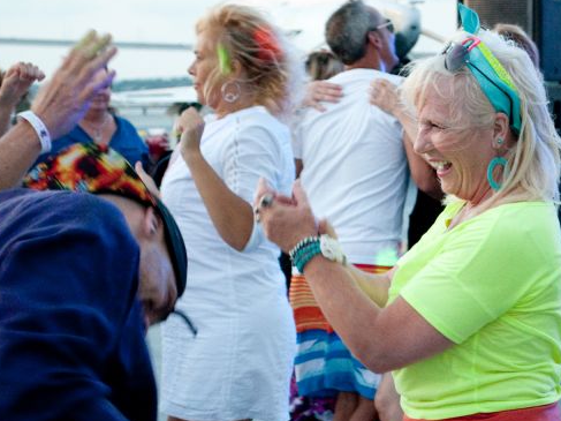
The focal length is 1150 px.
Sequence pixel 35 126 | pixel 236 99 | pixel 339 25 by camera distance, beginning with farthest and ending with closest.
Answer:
pixel 339 25, pixel 236 99, pixel 35 126

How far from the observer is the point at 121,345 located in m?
1.35

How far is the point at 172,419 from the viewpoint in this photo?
10.3 feet

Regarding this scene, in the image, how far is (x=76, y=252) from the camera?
126cm

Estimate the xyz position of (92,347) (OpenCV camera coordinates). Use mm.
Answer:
(-202, 147, 1242)

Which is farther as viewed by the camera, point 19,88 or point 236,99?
point 236,99

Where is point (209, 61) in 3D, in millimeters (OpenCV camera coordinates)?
(-202, -421, 3273)

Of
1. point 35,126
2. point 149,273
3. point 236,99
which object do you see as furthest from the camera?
point 236,99

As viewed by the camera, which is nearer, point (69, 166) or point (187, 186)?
point (69, 166)

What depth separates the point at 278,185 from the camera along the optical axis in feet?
10.7

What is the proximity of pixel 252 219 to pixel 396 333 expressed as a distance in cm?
114

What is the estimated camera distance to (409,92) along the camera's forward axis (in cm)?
221

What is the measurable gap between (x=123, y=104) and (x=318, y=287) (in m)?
32.7

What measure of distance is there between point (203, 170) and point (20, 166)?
3.41 ft

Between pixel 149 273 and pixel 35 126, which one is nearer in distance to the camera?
pixel 149 273

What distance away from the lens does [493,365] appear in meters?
2.02

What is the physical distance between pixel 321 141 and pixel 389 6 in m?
1.26

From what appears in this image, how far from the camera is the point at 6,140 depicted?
2097mm

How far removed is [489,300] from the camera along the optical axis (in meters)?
1.98

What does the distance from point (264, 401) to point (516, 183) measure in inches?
47.6

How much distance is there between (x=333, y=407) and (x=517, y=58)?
6.72 feet

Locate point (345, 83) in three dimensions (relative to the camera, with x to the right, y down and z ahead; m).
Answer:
(0.23, -0.45, 4.05)

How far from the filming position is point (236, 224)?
3.06 m
